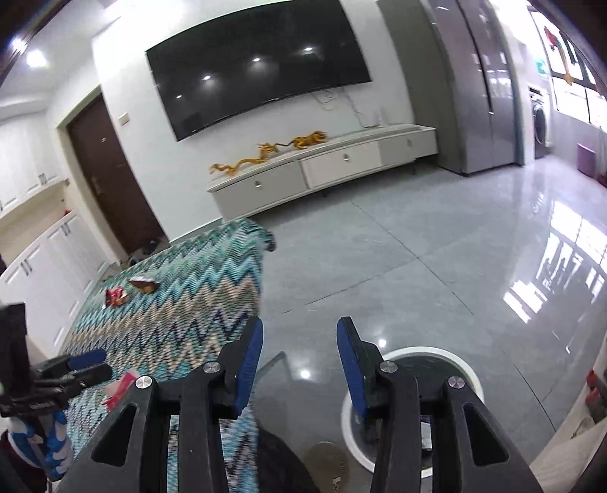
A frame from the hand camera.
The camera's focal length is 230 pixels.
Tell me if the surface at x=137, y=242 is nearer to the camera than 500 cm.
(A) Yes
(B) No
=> (A) Yes
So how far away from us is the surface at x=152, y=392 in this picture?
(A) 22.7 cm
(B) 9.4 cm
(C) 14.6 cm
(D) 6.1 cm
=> (D) 6.1 cm
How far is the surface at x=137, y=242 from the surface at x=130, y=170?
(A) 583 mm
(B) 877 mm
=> (B) 877 mm
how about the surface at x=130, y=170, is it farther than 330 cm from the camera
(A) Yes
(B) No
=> (B) No
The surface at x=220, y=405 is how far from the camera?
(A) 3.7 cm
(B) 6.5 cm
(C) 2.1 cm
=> (B) 6.5 cm
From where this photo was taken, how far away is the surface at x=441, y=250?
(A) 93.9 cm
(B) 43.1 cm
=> (A) 93.9 cm
